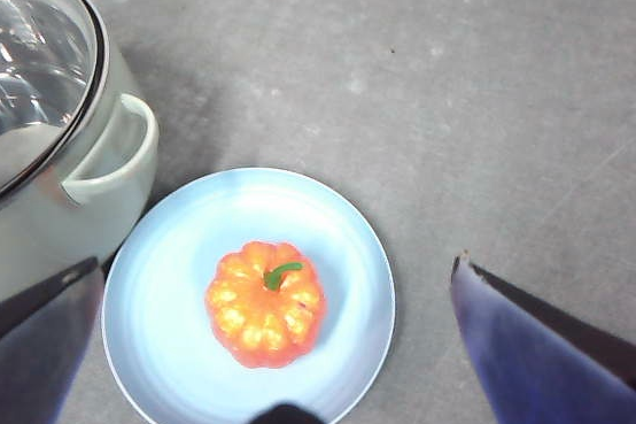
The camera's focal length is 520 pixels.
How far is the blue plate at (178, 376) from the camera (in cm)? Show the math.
Actual size ≈ 17.1 cm
Opposite edges: (217, 174), (269, 407)
Size in the image = √((269 − 217)² + (407 − 174)²) = 239 px
Depth = focal length × actual size / size in the image = 520 × 17.1 / 239 = 37.2 cm
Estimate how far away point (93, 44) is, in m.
0.340
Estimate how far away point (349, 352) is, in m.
0.354
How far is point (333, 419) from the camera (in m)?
0.322
